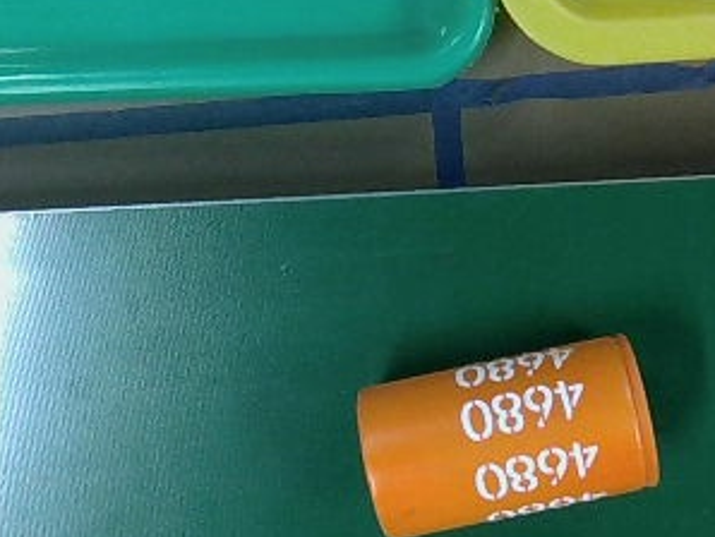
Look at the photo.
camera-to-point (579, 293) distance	0.33 m.
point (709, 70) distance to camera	0.39 m.
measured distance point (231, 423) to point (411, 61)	0.13 m.
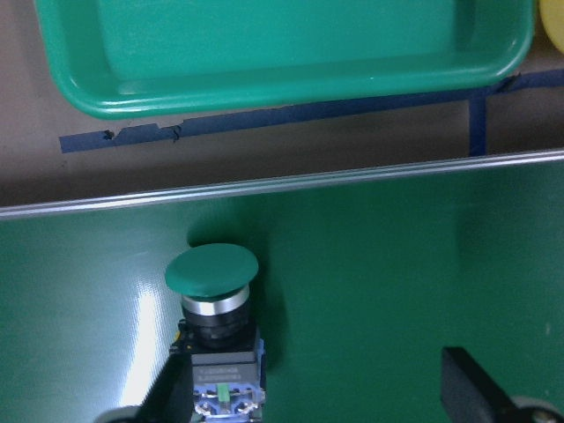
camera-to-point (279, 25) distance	0.23 m.
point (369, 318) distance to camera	0.20 m.
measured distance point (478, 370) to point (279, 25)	0.19 m.
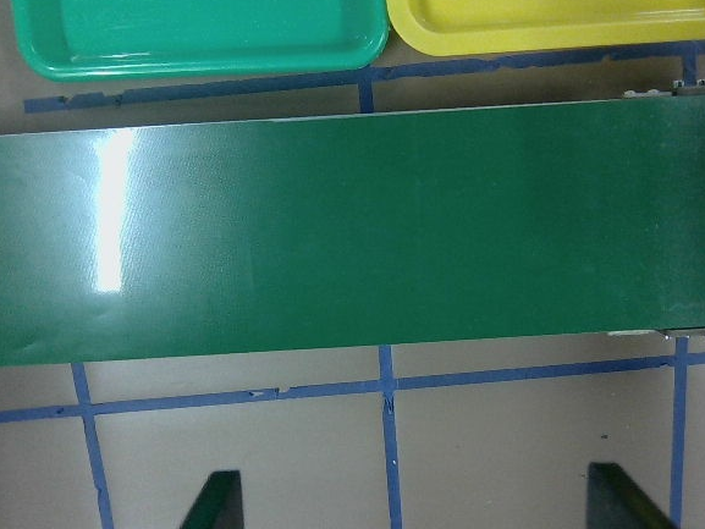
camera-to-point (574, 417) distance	0.46 m.
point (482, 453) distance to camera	0.47 m.
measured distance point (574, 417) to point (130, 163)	0.39 m.
